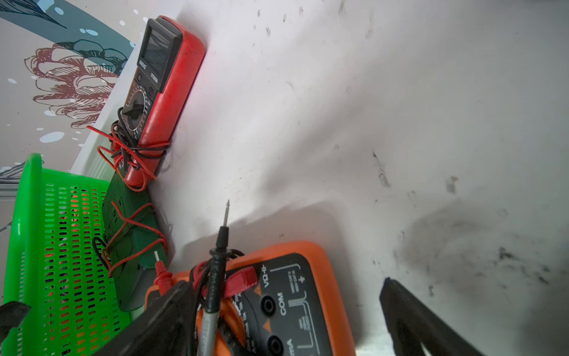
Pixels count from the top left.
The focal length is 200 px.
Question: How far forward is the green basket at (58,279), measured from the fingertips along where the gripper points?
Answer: ~9.3 centimeters.

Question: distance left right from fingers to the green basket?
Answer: 26.8 centimeters to the left.

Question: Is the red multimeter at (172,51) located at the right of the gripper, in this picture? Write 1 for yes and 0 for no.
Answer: 0

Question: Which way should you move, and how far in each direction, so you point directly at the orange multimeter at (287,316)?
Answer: 0.0 centimeters to the right, 2.7 centimeters down.

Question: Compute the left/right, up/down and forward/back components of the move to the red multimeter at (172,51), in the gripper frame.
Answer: 12.0 centimeters to the left, 10.4 centimeters up, 17.6 centimeters forward.

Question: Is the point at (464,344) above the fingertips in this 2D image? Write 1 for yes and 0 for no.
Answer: 0.

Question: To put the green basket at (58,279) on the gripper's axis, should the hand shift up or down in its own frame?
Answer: Down.

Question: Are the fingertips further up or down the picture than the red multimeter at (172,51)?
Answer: Down.

